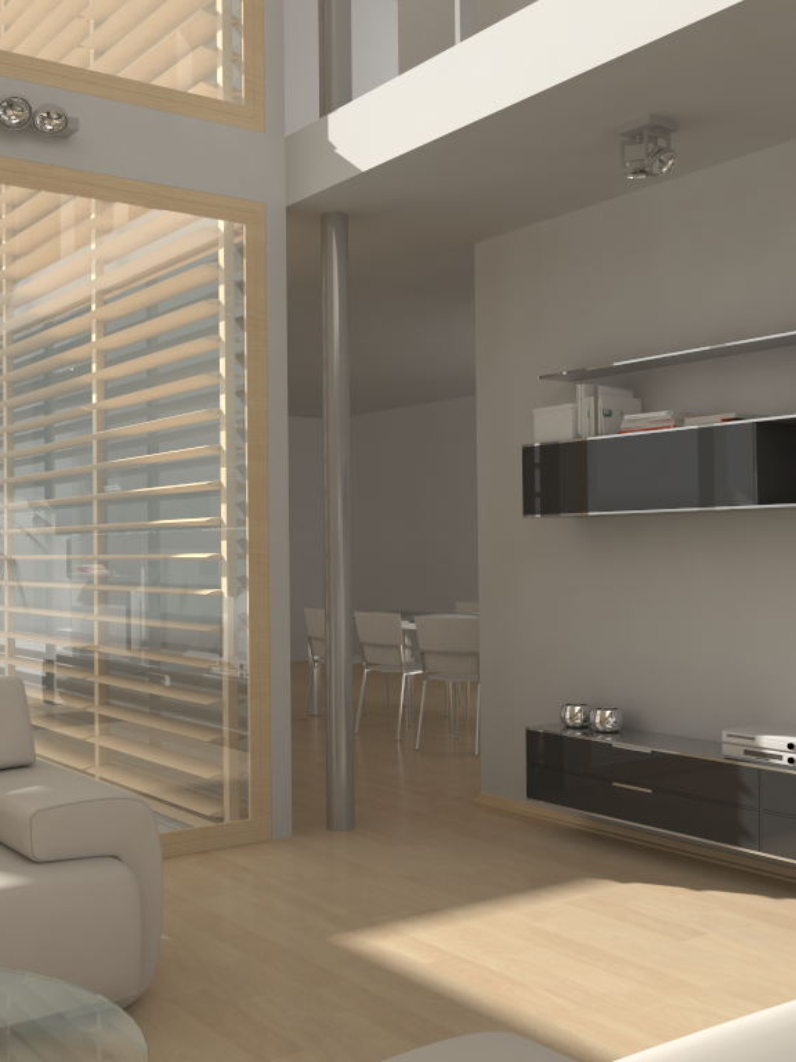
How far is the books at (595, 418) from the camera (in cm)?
507.4
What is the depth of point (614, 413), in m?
4.995
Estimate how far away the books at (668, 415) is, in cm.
476.9
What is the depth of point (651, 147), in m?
4.214
